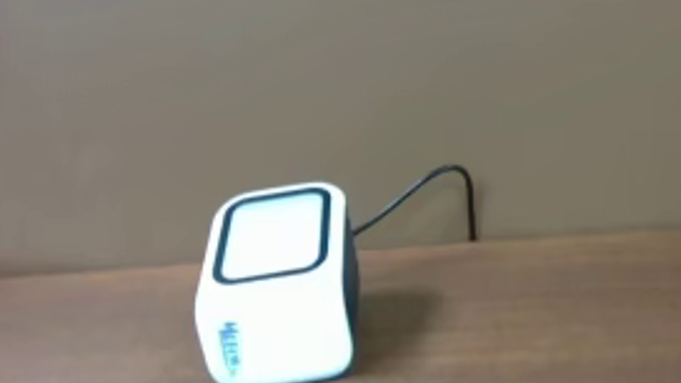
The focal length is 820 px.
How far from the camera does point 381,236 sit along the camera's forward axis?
0.671 metres

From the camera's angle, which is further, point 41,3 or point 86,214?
point 86,214

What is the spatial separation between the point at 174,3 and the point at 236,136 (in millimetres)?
106

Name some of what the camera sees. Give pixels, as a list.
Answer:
- thin black cable [471,206]

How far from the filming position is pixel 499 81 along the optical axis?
1.931ft

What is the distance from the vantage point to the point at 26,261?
79.8 cm

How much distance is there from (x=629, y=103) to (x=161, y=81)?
35.9 centimetres

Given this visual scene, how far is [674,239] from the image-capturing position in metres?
0.564

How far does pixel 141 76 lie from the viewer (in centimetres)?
68.2

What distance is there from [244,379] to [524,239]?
246 mm

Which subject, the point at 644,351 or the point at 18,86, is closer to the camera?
the point at 644,351

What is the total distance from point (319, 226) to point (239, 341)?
88mm

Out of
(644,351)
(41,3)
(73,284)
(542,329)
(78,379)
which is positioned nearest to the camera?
(644,351)

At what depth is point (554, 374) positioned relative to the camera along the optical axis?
17.53 inches

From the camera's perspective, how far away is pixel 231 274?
0.516m

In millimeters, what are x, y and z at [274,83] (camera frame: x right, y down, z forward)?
(-46, -80, 648)

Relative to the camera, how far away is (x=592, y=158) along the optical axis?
588 mm

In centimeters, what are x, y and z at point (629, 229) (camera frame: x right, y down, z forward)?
(22.3, 2.8, 59.9)
